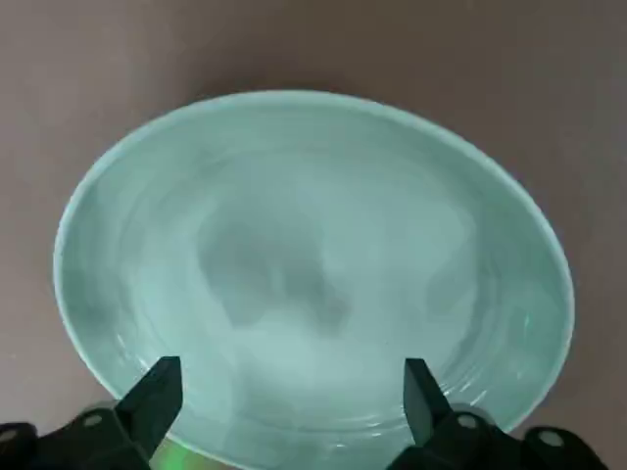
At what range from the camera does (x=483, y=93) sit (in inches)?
4.69

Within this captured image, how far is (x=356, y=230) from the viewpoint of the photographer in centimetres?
14.3

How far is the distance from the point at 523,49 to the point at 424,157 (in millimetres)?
42

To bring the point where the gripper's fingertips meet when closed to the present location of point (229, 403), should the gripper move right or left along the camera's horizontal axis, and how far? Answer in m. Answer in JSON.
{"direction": "left", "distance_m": 0.035}

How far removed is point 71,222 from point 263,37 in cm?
8.9

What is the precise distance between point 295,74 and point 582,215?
0.113m

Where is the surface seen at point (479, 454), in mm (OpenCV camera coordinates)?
(37, 48, 84)

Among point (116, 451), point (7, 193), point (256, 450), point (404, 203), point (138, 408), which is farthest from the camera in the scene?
point (256, 450)

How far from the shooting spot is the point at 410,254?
5.73 inches

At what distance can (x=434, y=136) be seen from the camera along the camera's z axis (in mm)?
110

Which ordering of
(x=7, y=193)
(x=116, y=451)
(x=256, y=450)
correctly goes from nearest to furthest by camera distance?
(x=116, y=451) → (x=7, y=193) → (x=256, y=450)

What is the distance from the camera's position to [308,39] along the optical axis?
0.383 ft

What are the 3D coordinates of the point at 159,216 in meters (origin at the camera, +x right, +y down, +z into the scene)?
(-0.060, -0.009, 0.145)

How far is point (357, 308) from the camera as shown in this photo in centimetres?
16.2

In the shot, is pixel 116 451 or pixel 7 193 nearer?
pixel 116 451

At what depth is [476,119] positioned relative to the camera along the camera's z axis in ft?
0.404

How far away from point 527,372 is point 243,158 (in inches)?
5.22

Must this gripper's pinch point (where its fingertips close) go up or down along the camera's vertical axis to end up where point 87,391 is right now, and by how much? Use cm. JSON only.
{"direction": "down", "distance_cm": 3.8}

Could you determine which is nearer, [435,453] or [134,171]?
[435,453]

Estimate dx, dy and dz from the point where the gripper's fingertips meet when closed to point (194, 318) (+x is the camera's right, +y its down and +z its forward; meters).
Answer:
(-0.047, -0.015, 0.017)

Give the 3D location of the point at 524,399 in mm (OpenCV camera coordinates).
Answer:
(81, 62, 146)

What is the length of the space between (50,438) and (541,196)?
167mm

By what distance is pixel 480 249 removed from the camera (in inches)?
5.47

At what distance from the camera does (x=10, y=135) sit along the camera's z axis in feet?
0.468

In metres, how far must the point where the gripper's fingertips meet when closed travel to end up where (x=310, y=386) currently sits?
0.039

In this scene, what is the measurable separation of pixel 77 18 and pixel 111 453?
0.416 feet

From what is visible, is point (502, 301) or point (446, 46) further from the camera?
point (502, 301)
